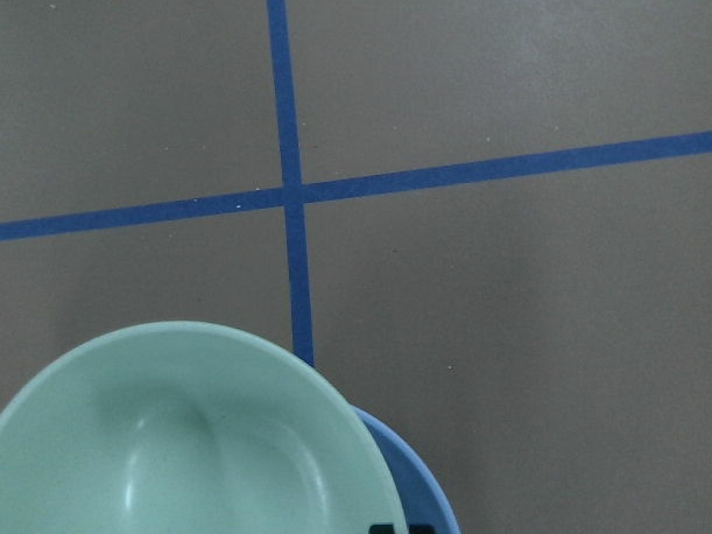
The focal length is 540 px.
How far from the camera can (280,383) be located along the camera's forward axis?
7.39 inches

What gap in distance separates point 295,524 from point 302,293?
106 millimetres

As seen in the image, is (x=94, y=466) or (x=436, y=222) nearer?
(x=94, y=466)

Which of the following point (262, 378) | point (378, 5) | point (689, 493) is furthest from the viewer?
point (378, 5)

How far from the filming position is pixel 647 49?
0.841ft

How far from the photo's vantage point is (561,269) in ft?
0.817

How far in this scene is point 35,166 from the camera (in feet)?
0.967

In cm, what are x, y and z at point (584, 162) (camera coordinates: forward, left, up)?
(25.3, -10.8, 4.9)

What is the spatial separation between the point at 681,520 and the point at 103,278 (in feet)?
0.966

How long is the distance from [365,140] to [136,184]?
123 millimetres

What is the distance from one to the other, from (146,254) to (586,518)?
0.799 feet

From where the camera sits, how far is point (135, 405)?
0.638 ft

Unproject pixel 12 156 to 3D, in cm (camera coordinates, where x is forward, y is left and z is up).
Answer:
(29.8, 19.2, 6.1)

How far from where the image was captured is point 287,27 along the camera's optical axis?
28.4cm

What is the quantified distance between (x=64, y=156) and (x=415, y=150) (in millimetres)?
191

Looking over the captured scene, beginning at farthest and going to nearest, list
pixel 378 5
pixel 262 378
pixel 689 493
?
pixel 378 5, pixel 689 493, pixel 262 378

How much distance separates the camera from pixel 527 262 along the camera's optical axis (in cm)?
25.1

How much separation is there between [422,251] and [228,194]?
0.339 feet

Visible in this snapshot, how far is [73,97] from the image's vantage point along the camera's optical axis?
0.297 meters

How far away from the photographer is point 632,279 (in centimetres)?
24.4

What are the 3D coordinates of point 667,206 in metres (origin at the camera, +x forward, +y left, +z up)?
(0.246, -0.142, 0.027)

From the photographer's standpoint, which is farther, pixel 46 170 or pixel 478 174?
pixel 46 170
